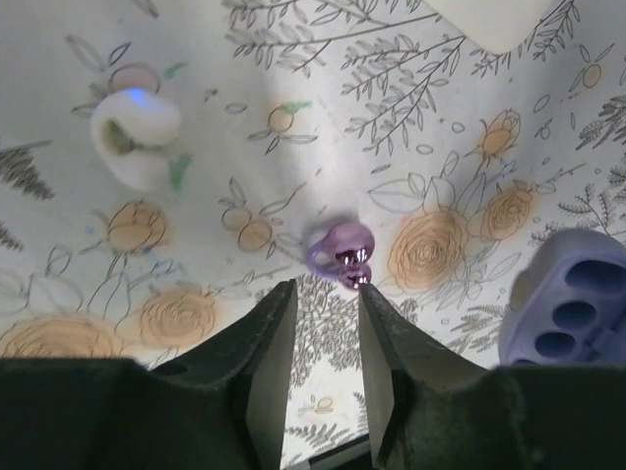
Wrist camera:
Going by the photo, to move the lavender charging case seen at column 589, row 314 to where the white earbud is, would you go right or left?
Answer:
left
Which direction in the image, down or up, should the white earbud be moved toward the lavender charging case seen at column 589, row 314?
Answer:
down
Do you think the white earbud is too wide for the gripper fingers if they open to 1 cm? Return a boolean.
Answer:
true
